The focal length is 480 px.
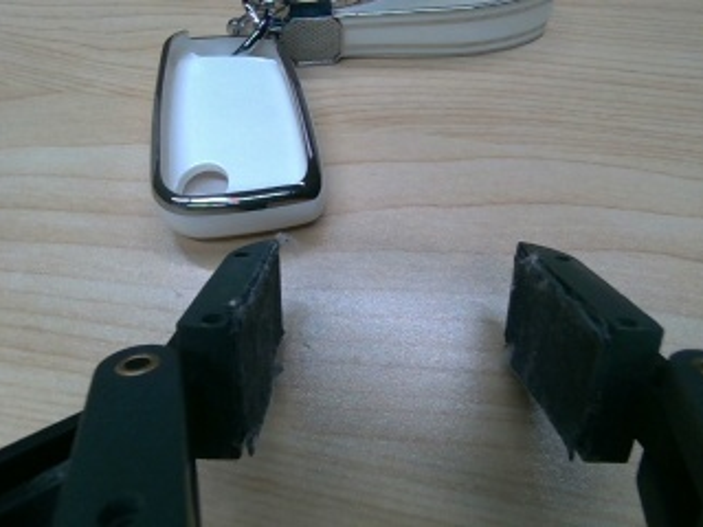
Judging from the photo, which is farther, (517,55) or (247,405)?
(517,55)

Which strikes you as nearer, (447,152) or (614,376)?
(614,376)

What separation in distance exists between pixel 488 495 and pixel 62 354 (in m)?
0.096

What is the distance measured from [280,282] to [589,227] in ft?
0.270

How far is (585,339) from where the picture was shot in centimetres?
6.8

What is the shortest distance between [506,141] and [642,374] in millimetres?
89

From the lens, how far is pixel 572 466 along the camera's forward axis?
3.75 inches

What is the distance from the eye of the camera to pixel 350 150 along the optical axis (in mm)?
137

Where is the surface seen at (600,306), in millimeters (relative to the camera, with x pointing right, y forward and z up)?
(36, 69, -6)

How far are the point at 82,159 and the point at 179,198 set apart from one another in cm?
4.7

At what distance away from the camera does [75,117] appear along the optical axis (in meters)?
0.144

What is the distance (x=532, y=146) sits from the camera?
138 millimetres

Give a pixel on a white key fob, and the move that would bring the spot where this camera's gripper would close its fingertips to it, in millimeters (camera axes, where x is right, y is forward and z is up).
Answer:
[233,132], offset (-40, 11, 40)

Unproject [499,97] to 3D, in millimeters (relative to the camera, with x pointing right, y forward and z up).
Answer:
(46, 148, 52)

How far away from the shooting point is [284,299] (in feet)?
0.374

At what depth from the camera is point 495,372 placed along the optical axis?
105mm

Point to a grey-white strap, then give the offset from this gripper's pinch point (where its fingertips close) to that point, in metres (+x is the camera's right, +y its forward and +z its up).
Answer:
[442, 29], offset (0.018, 0.035, 0.079)

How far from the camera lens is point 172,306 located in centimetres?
11.3
